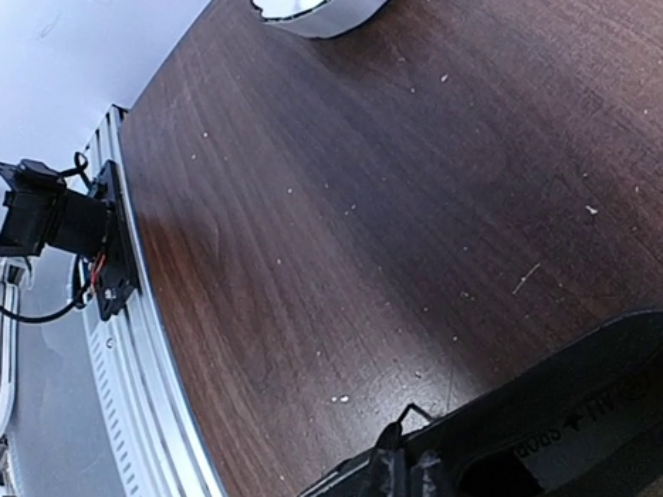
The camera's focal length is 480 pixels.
- In a depth image where larger numbers mean farther from the camera, which would have the larger value, the arm bases at (60, 223) or the black shoe at (608, 421)?
A: the black shoe
B: the arm bases
- B
- If you rotated this photo by 180 degrees, would the arm bases at (60, 223) be the higher of the two, compared with the black shoe at (608, 421)?
A: yes
B: no
- B
- If the arm bases at (60, 223) rolls and bumps the black shoe at (608, 421), does the black shoe at (608, 421) get pushed left or right as the camera sees it?
A: right
B: left
- A
- A time-of-flight sensor at the camera times light round trips. Which gives the shorter round trip: the black shoe at (608, 421) or the arm bases at (60, 223)?
A: the arm bases
B: the black shoe
- B
- If an outpainting tool extended the scene outward past the arm bases at (60, 223), away from the black shoe at (608, 421), which border would grow, right or left?
A: right
B: left
- B
